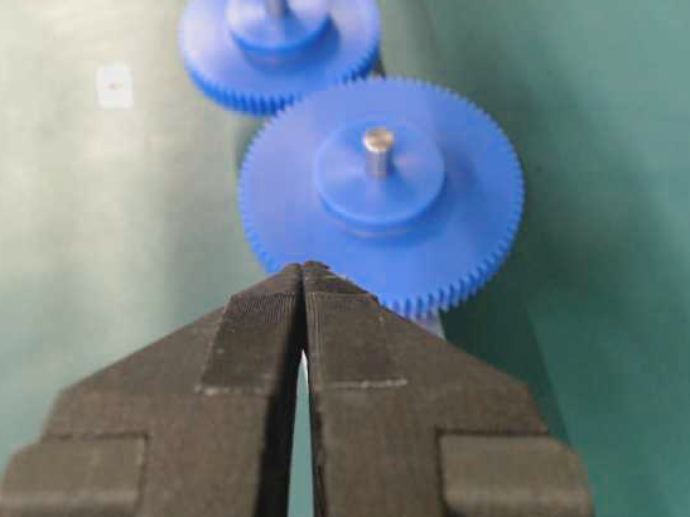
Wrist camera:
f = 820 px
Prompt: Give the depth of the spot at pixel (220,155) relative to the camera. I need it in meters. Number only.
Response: 0.425

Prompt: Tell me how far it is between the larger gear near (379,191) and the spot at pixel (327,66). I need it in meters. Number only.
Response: 0.085

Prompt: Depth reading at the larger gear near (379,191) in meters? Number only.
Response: 0.331

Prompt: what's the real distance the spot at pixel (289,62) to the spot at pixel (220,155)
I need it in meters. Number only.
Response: 0.067

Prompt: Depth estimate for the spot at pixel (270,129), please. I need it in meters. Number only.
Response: 0.360

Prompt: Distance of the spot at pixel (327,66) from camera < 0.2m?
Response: no

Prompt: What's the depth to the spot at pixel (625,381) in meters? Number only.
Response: 0.349

